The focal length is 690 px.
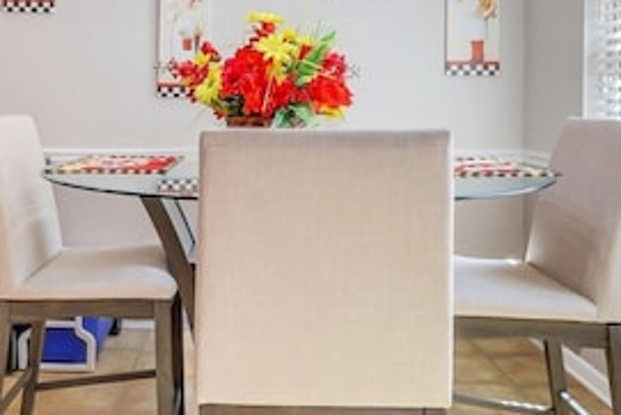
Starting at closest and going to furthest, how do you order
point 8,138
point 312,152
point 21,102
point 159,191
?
point 312,152
point 159,191
point 8,138
point 21,102

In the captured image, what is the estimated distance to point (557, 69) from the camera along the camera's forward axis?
3000 millimetres

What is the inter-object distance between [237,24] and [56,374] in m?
1.70

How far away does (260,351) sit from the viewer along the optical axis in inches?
48.5

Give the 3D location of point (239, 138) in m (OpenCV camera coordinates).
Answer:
(-0.12, -0.12, 1.12)

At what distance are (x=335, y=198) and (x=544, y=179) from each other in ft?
2.12

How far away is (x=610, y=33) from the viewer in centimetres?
265

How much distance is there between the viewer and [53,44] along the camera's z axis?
3057 millimetres

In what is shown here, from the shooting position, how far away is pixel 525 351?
10.5ft

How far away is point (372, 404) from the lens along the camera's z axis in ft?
4.19

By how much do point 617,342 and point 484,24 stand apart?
1.92m

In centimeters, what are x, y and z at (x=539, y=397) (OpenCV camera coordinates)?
(80, 66, 272)

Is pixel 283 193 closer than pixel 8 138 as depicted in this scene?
Yes

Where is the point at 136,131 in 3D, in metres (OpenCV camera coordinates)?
(-0.83, -0.36, 3.16)

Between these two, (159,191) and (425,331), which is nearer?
(425,331)

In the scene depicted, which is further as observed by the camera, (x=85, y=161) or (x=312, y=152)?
(x=85, y=161)

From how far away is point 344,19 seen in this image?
3.17 m

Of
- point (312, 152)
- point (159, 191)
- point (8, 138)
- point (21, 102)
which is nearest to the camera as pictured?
point (312, 152)

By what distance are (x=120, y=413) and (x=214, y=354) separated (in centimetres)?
136

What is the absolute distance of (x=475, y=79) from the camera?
3.29m

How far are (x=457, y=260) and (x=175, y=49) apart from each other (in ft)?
5.74

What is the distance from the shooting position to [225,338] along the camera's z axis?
4.01ft

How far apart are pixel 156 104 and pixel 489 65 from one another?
5.15 ft
